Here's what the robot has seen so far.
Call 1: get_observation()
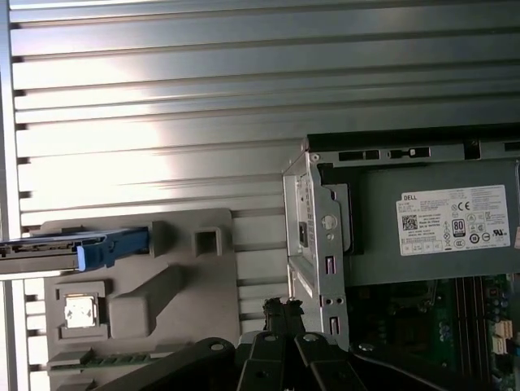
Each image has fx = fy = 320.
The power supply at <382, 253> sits 21.6cm from the camera.
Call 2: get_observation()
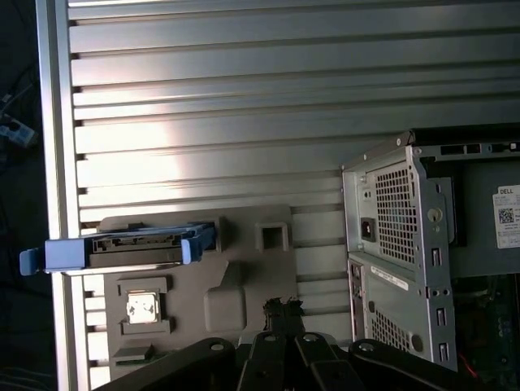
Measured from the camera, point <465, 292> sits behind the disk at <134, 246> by 13.4cm.
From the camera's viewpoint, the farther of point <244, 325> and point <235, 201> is point <235, 201>.
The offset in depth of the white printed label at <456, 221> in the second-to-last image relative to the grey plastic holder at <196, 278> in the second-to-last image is -14.6cm.
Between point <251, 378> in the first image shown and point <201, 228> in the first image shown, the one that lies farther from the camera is point <201, 228> in the first image shown.
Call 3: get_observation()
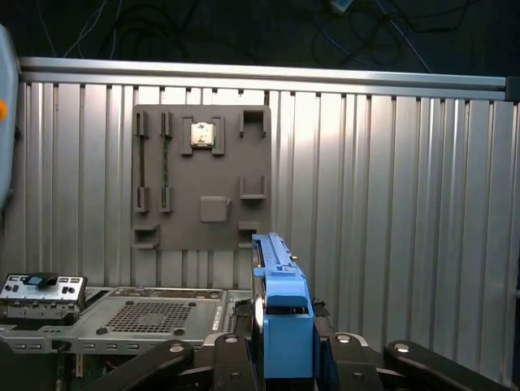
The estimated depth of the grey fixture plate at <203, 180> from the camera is 48.2cm.
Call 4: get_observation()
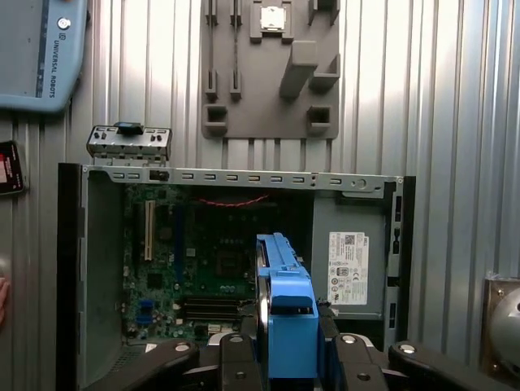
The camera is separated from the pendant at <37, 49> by 44.6cm.
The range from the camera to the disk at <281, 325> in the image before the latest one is 13.2cm.
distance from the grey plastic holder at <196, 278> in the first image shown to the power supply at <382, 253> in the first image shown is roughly 22.0cm
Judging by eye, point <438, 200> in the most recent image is 50.0cm from the camera.
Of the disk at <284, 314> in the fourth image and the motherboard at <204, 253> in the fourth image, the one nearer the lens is the disk.
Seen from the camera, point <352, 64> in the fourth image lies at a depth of 49.2cm.
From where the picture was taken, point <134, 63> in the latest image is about 48.1cm away.
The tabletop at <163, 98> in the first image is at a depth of 37.2cm.
